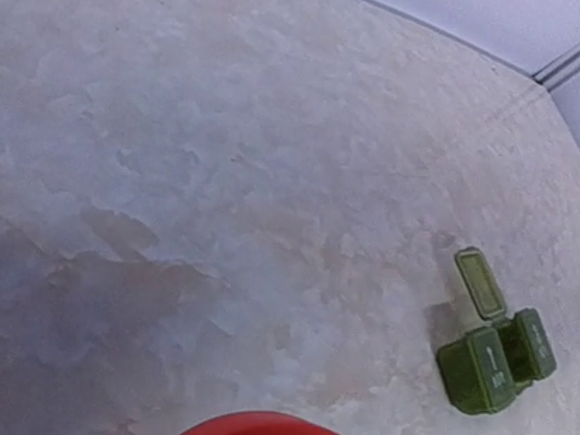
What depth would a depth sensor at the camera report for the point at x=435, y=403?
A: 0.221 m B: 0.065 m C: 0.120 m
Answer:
A: 0.221 m
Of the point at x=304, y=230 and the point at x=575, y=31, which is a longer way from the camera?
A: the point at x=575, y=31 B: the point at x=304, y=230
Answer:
A: the point at x=575, y=31
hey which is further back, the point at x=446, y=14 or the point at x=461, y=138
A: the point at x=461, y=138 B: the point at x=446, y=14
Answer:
B: the point at x=446, y=14
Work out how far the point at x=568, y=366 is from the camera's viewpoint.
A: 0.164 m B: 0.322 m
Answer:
B: 0.322 m
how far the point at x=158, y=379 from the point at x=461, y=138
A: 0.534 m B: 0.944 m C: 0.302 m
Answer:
C: 0.302 m
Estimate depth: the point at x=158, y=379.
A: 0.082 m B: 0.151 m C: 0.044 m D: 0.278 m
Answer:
B: 0.151 m
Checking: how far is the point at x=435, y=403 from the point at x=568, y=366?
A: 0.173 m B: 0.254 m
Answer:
A: 0.173 m
